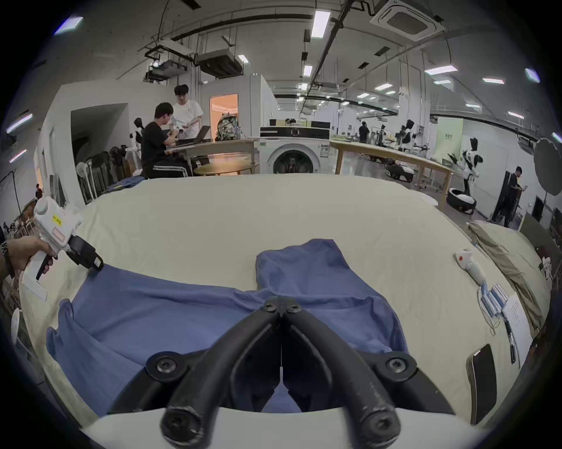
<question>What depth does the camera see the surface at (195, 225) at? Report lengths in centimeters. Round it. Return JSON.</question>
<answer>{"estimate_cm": 43}</answer>
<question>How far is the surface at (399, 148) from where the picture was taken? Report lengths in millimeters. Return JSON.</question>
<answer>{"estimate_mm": 3242}</answer>
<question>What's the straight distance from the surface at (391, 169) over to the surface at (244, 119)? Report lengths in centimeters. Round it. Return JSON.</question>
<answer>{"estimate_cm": 511}</answer>
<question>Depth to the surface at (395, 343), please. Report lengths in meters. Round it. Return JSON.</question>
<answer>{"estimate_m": 0.16}</answer>
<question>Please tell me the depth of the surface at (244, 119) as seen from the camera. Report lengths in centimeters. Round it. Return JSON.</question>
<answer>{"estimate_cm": 523}</answer>
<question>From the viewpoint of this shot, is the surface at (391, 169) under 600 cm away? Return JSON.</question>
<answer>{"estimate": true}</answer>
